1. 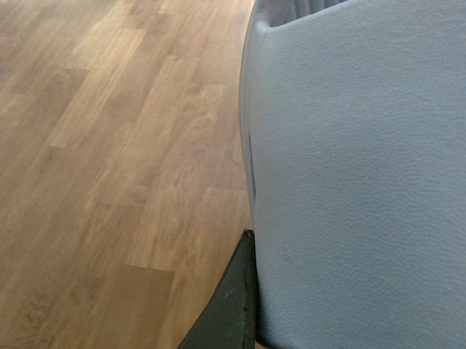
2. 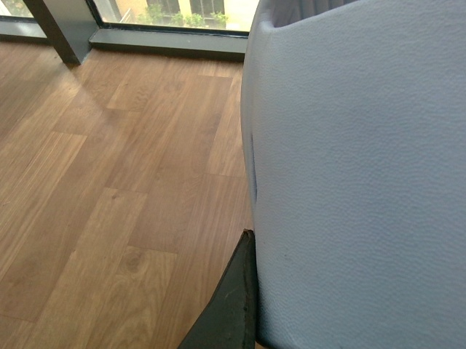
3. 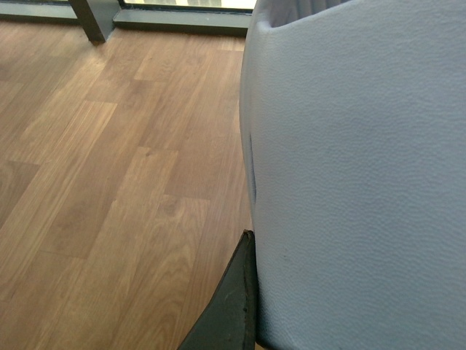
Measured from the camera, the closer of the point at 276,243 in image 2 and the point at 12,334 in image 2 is the point at 276,243 in image 2.
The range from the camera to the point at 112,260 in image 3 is 21.6 inches.
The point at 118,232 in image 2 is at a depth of 24.2 inches.
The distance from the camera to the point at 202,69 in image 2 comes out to 35.2 inches.
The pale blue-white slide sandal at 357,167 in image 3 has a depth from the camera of 2.5 inches.
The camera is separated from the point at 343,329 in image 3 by 2.4 inches.
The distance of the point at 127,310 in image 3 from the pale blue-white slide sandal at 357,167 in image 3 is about 21.0 inches.
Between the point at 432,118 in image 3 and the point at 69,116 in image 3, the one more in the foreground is the point at 432,118 in image 3.
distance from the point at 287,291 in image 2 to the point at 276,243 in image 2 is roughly 0.5 inches
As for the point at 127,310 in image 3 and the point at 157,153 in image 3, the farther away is the point at 157,153 in image 3.
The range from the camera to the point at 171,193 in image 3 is 24.4 inches.
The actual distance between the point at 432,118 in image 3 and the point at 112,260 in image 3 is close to 22.9 inches.
